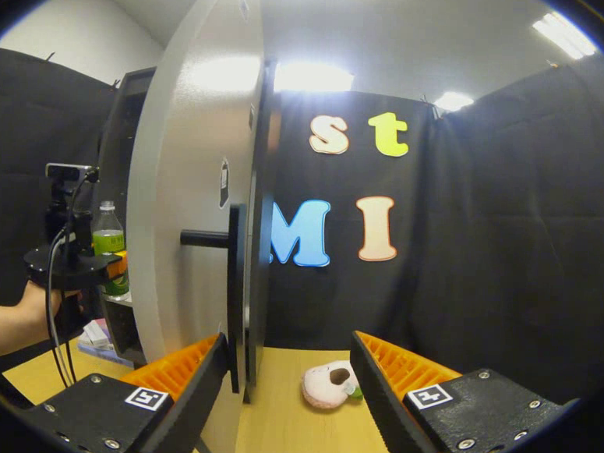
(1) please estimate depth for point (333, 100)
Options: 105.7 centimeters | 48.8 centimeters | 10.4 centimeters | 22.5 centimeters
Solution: 105.7 centimeters
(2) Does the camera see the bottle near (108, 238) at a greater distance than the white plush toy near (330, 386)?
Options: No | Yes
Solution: No
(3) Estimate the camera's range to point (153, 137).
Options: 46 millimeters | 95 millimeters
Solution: 95 millimeters
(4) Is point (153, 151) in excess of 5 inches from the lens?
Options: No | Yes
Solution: No
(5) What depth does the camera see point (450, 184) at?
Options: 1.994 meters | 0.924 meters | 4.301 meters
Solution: 0.924 meters
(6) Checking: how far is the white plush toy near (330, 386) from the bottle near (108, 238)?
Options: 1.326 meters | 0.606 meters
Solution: 0.606 meters
